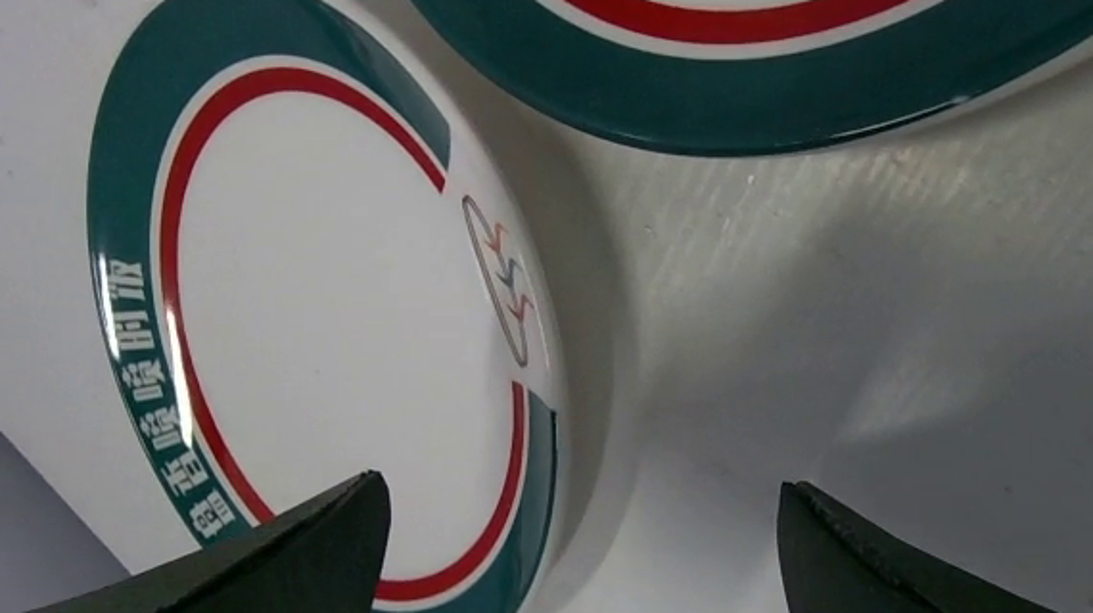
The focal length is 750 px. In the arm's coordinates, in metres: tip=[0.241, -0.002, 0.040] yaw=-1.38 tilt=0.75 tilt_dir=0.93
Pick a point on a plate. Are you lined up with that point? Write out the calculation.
Plate: at (321, 295)
Where the gripper would land if lowered straight down: (662, 440)
Gap right in the image ~ -0.117 m
Gap up in the image ~ 0.021 m
Image right, in the arm's axes = (cos(yaw), sin(yaw)) = (cos(-1.38), sin(-1.38)) = (0.190, -0.982)
Image up, in the arm's axes = (-sin(yaw), cos(yaw)) = (0.982, 0.190)
Move = gap right * image right + gap up * image up = -0.117 * (0.190, -0.982) + 0.021 * (0.982, 0.190) = (-0.002, 0.119) m
Goal = tip + move = (0.241, -0.002) + (-0.002, 0.119) = (0.239, 0.117) m
Distance to move = sqrt((-0.002)**2 + 0.119**2) = 0.119 m
Lined up (within 0.02 m)? 0.119 >= 0.02, so no
